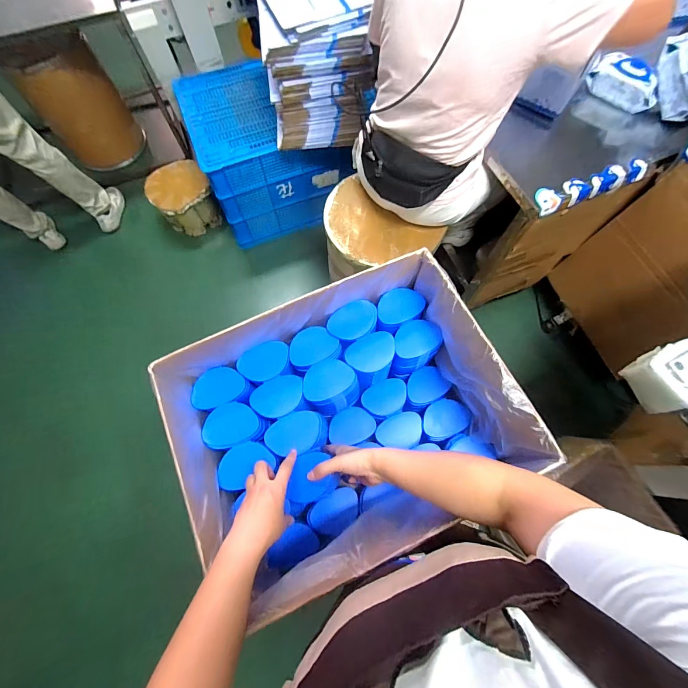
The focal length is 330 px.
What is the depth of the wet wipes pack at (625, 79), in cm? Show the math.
Edges: (585, 83), (657, 83)
Actual span ~ 21.2 cm
Span in pixels = 657 - 585 = 72 px
Depth = focal length * actual span / span in pixels = 330 * 21.2 / 72 = 97.2 cm
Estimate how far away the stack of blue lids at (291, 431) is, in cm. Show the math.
Edges: (264, 442), (326, 424)
Actual span ~ 12.0 cm
Span in pixels = sqrt((326 - 264)**2 + (442 - 424)**2) = 65 px
Depth = focal length * actual span / span in pixels = 330 * 12.0 / 65 = 60.9 cm
